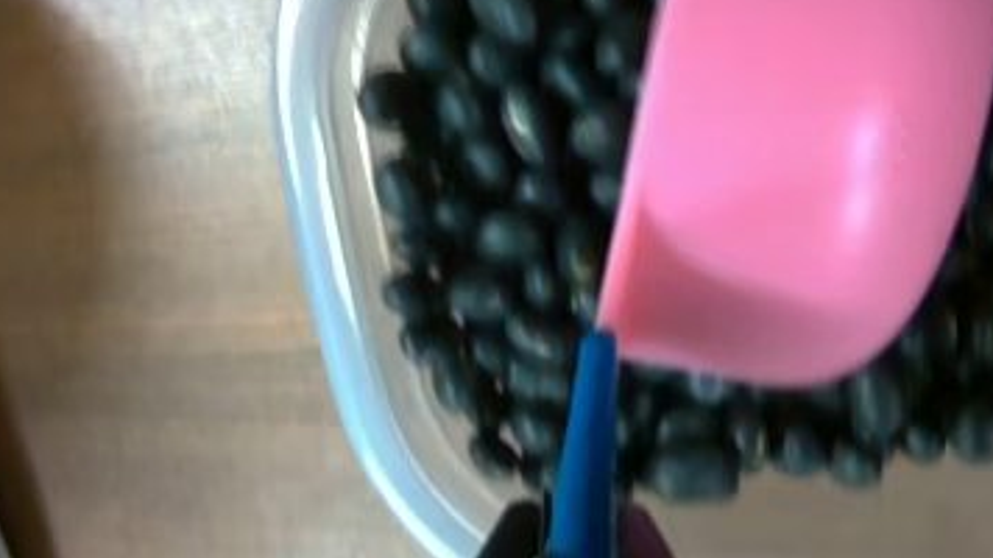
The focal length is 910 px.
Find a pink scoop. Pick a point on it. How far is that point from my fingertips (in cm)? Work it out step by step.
Where the fingertips would meet: pixel (576, 545), depth ≈ 9.5 cm
Pink scoop: pixel (821, 71), depth ≈ 10.8 cm
Forward = object depth − fingertip depth = 10.8 − 9.5 = 1.3 cm
Right of the fingertips ≈ 2.9 cm
Down from the fingertips ≈ -5.2 cm
Distance = √(forward² + right² + down²) = √(1.3² + 2.9² + (-5.2)²) = 6.1 cm
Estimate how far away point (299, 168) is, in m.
0.208
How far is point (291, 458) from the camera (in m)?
0.230
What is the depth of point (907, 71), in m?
0.108
